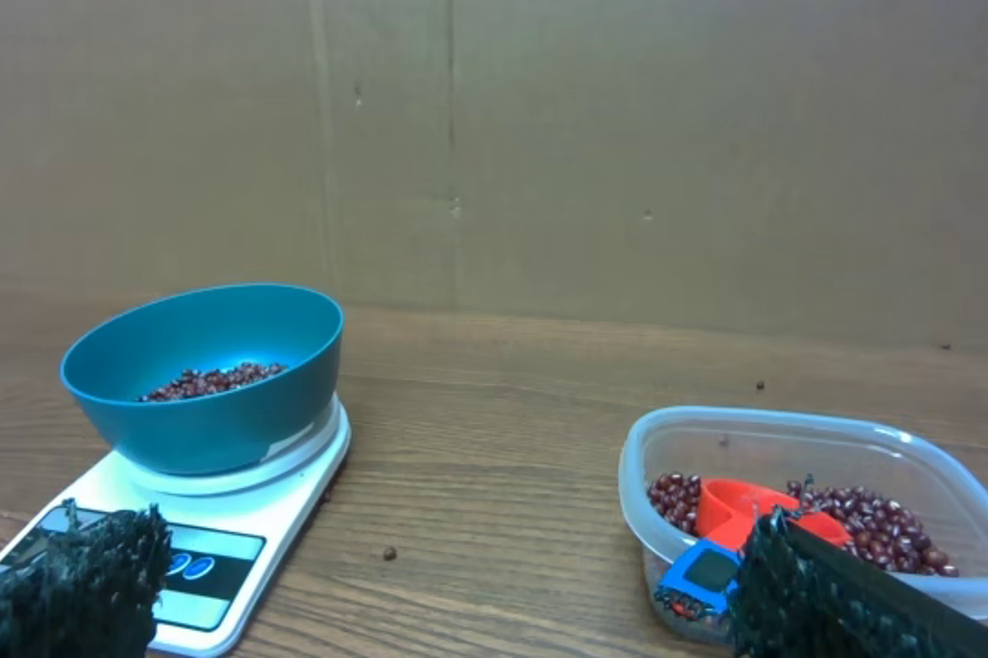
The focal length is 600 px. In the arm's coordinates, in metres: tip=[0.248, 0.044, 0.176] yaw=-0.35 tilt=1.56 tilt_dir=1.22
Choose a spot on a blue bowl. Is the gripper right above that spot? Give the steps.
Blue bowl: pixel (266, 322)
Spot straight below the gripper: below the image
Error right in the image ≈ -0.150 m
Error up in the image ≈ 0.338 m
Image right, in the arm's axes = (cos(yaw), sin(yaw)) = (cos(-0.35), sin(-0.35)) = (0.939, -0.343)
Image up, in the arm's axes = (-sin(yaw), cos(yaw)) = (0.343, 0.939)
Move = error right × image right + error up × image up = -0.150 × (0.939, -0.343) + 0.338 × (0.343, 0.939) = (-0.025, 0.369) m
Target = tip + move = (0.248, 0.044) + (-0.025, 0.369) = (0.223, 0.413) m
Length of the move = √((-0.025)² + 0.369²) = 0.370 m
Lined up (within 0.02 m)? 0.370 ≥ 0.02, so no
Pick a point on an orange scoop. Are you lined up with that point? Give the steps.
Orange scoop: pixel (729, 494)
Spot straight below the gripper: below the image
Error right in the image ≈ 0.137 m
Error up in the image ≈ 0.170 m
Image right, in the arm's axes = (cos(yaw), sin(yaw)) = (cos(-0.35), sin(-0.35)) = (0.939, -0.343)
Image up, in the arm's axes = (-sin(yaw), cos(yaw)) = (0.343, 0.939)
Move = error right × image right + error up × image up = 0.137 × (0.939, -0.343) + 0.170 × (0.343, 0.939) = (0.187, 0.113) m
Target = tip + move = (0.248, 0.044) + (0.187, 0.113) = (0.435, 0.157) m
Length of the move = √(0.187² + 0.113²) = 0.218 m
Lined up (within 0.02 m)? 0.218 ≥ 0.02, so no
